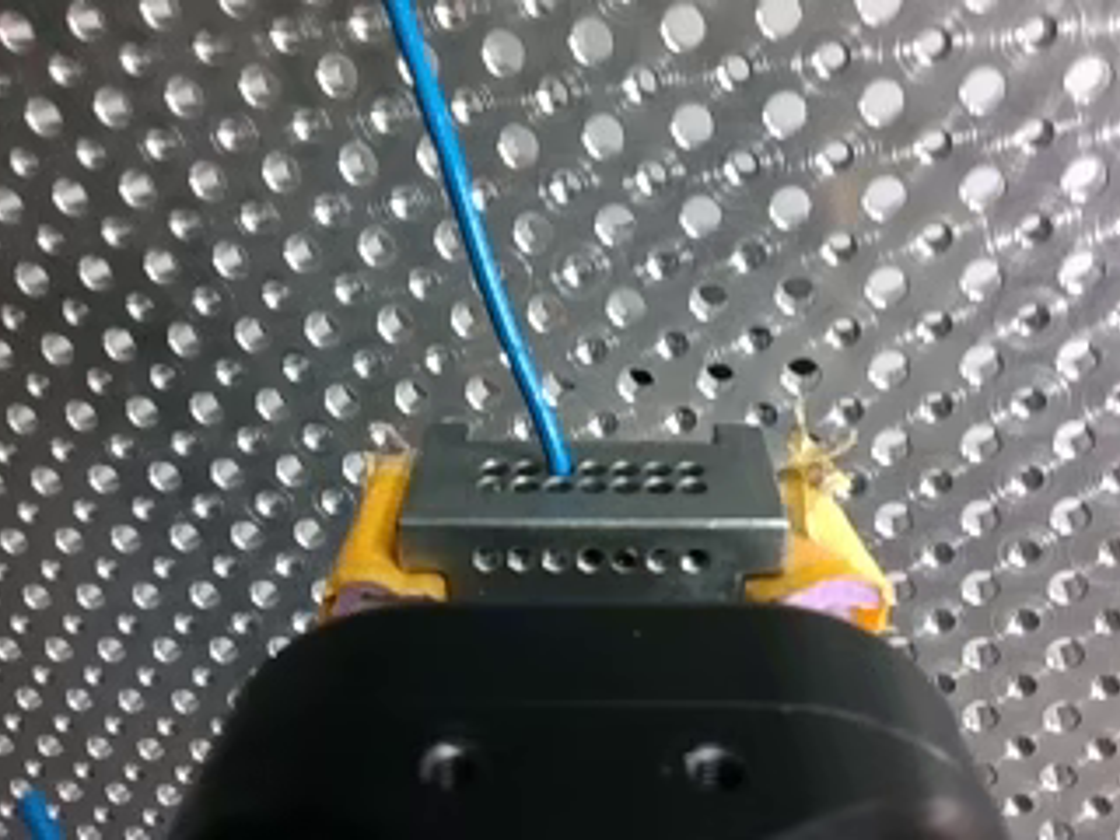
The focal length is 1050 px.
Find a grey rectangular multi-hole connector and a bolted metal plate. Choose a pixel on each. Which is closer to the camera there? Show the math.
Grey rectangular multi-hole connector: pixel (659, 526), depth: about 11.6 cm
Bolted metal plate: pixel (950, 218), depth: about 22.8 cm
Comparison: 11.6 < 22.8
Answer: grey rectangular multi-hole connector
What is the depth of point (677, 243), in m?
0.243
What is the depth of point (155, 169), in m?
0.264
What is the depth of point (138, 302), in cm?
28.1
